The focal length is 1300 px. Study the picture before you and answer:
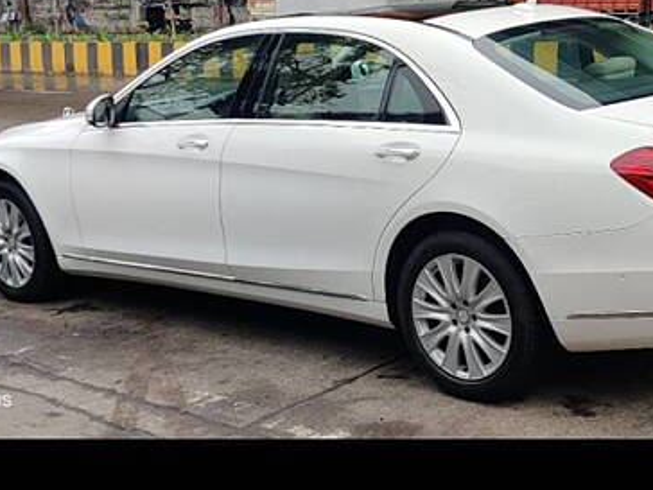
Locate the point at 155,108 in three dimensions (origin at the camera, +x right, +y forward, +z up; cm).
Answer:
(-79, 603, 63)

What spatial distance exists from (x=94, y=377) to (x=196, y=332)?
2.24 ft

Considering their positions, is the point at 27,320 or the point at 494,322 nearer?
the point at 494,322

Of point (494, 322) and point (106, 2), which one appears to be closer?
point (494, 322)

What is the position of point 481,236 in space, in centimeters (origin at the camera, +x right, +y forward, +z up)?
(56, 464, 3)

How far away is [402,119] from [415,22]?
50 centimetres

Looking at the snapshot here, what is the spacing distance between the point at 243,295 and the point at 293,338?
14.8 inches

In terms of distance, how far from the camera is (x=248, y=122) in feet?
18.2

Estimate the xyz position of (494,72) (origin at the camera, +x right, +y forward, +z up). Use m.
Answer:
(0.63, 4.85, 0.65)

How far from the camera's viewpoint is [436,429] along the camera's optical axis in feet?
15.0

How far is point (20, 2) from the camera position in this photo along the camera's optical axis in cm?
3575

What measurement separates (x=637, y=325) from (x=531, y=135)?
77 centimetres

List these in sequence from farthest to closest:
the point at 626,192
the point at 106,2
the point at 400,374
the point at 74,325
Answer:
the point at 106,2, the point at 74,325, the point at 400,374, the point at 626,192

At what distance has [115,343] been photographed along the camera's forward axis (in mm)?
5943

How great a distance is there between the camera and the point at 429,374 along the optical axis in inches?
197

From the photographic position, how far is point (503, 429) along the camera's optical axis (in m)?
4.51

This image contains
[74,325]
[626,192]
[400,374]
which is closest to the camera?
[626,192]

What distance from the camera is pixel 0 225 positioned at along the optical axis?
264 inches

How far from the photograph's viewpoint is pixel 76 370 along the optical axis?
18.3 feet

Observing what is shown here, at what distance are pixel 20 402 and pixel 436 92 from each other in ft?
6.67

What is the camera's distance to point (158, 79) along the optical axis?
609 cm

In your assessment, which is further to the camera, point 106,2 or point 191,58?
point 106,2

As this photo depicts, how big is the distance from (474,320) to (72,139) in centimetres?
247
